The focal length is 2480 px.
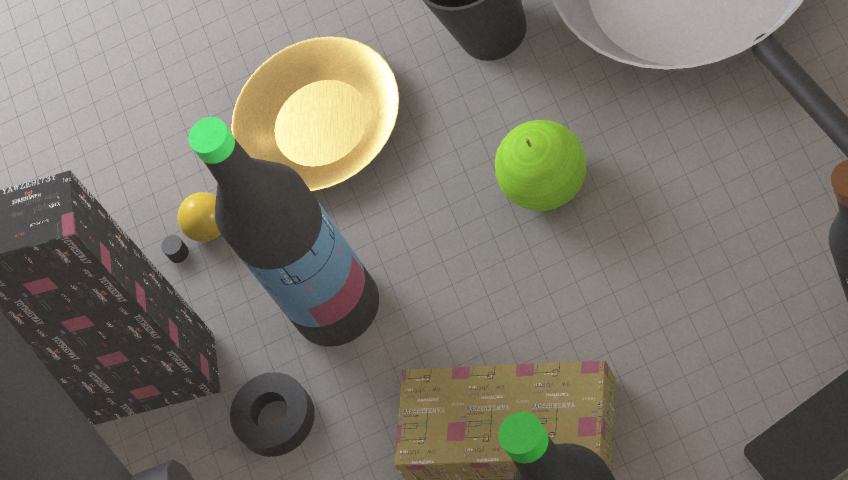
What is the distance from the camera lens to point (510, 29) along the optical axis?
6.920 feet

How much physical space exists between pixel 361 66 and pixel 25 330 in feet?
1.341

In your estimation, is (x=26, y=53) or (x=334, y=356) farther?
(x=26, y=53)

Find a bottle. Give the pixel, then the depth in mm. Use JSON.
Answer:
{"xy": [287, 240], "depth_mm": 1905}

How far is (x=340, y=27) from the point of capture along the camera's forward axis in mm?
2204

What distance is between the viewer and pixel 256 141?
2161mm

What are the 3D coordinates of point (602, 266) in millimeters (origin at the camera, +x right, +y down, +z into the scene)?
(145, 22, 2024)

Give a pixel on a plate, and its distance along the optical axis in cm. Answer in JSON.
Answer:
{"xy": [318, 109], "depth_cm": 216.7}

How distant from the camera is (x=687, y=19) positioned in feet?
6.890

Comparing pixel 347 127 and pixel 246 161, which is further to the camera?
pixel 347 127

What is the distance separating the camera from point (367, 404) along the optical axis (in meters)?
2.029

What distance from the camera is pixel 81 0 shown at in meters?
2.302

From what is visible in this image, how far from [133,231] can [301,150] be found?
0.540 ft

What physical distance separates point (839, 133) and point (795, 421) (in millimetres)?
228

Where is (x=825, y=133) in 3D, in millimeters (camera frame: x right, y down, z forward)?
(326, -87, 2019)

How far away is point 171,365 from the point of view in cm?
201.9

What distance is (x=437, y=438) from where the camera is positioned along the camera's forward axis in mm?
1955

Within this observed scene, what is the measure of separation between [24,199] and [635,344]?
500 mm

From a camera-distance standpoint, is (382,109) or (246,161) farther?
(382,109)
